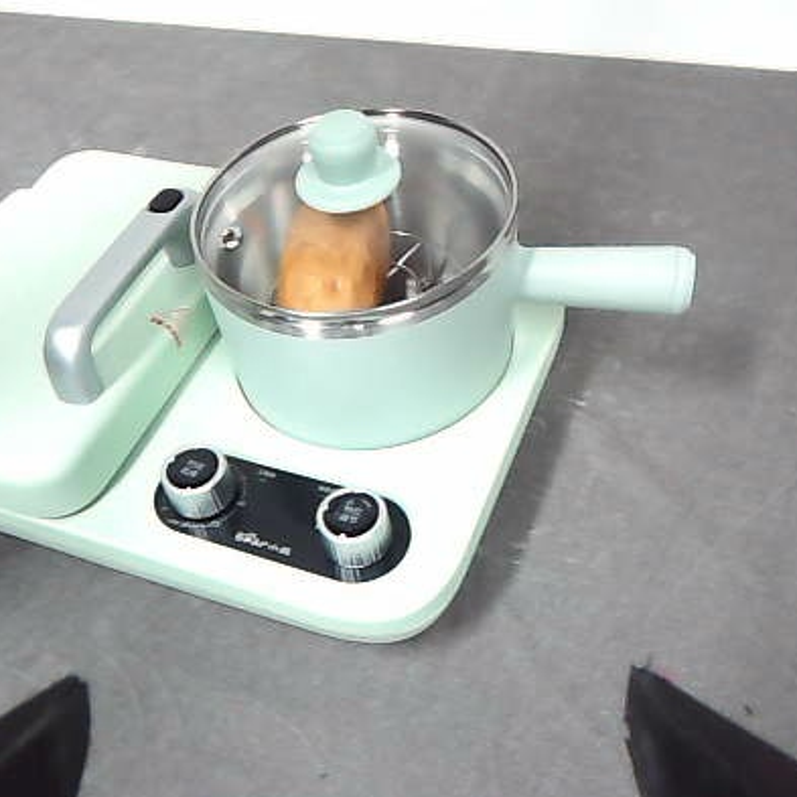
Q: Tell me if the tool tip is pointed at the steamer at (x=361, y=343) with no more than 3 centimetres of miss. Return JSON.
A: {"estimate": true}
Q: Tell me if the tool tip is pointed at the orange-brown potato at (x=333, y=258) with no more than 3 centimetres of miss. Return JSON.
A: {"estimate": true}
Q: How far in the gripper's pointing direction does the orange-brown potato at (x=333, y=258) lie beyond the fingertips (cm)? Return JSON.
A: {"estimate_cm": 33.5}
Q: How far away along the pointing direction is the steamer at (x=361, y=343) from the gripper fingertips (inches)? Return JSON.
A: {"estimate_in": 11.6}
